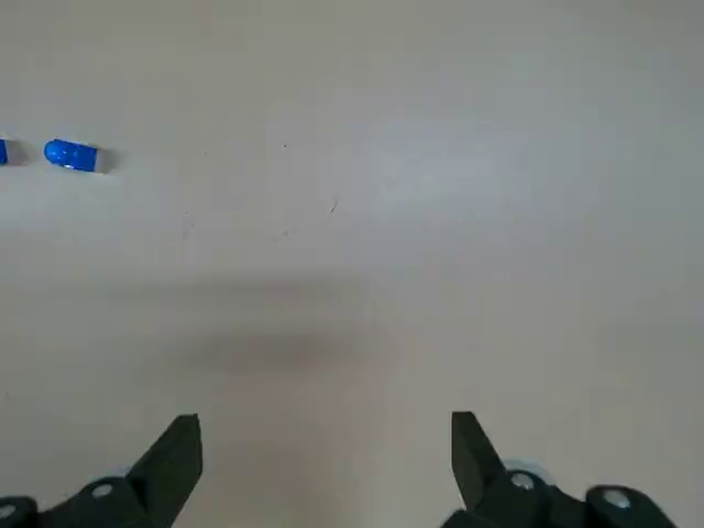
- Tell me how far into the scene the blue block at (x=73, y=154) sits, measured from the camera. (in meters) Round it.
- Approx. 0.49 m.
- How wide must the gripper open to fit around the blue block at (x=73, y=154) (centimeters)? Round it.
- Approx. 3 cm.
